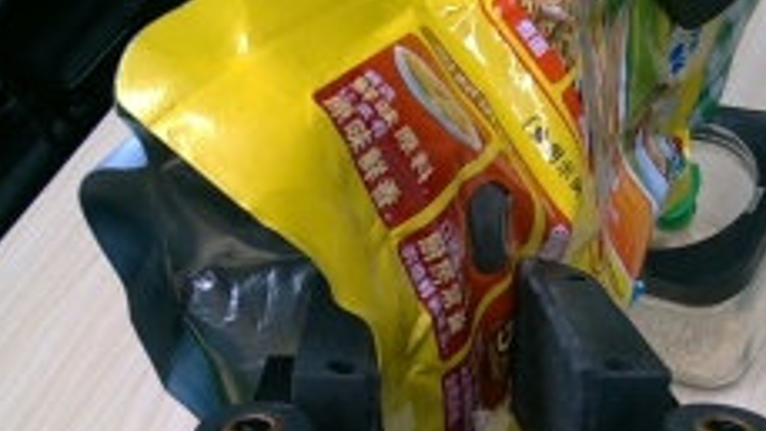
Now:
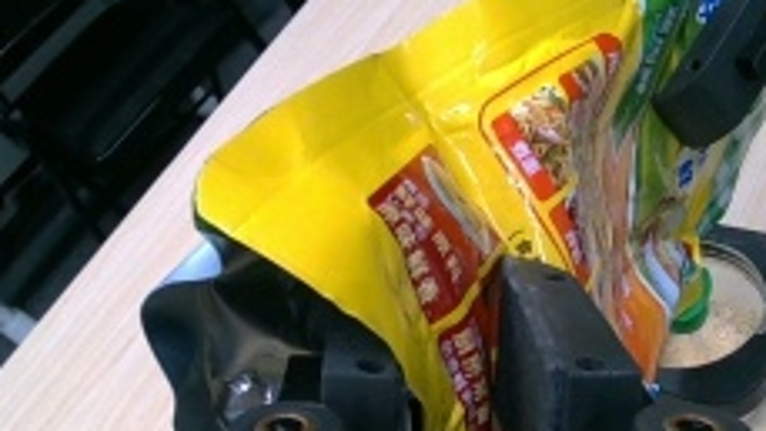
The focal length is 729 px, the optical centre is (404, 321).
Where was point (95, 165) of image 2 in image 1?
[67, 93]
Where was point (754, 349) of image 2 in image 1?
[742, 227]
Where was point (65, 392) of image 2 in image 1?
[29, 307]
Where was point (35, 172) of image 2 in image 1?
[7, 105]
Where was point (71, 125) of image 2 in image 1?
[40, 49]
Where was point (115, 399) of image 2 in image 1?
[81, 313]
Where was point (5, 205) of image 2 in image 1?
out of view
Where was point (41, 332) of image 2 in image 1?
out of view
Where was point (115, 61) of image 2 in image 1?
out of view
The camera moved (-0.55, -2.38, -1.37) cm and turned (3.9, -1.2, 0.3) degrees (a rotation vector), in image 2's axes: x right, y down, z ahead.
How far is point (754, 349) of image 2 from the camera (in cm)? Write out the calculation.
Match in image 1: (742, 227)
Lens distortion: small
Without the rotation = (742, 227) rotated by (-3.9, 1.2, -0.3) degrees = (758, 275)
Disparity in y = 275 - 349 = -74 px
Pixels from centre = 275 - 321 = -46 px
Depth = (focal length · move down - pixels from centre · move ahead) / disparity = (729 · (-2.38) - (-46) · (-1.37)) / (-74) = (-1735.02 - 63.02) / (-74) = -1798.04 / (-74) = 24.3 cm
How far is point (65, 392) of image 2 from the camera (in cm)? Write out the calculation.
Match in image 1: (29, 307)
Lens distortion: small
Without the rotation = (29, 307) rotated by (-3.9, 1.2, -0.3) degrees = (48, 358)
Disparity in y = 358 - 392 = -34 px
Pixels from centre = 358 - 321 = 37 px
Depth = (focal length · move down - pixels from centre · move ahead) / disparity = (729 · (-2.38) - 37 · (-1.37)) / (-34) = (-1735.02 - (-50.69)) / (-34) = -1684.33 / (-34) = 49.5 cm
